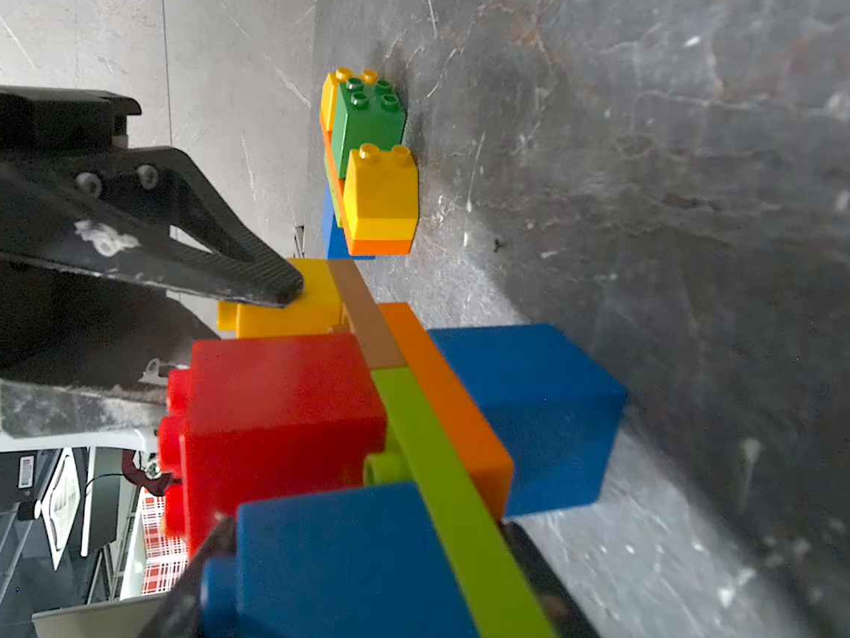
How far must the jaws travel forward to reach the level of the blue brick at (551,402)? Looks like 2.3 centimetres.
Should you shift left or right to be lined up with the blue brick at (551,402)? Looks like right.
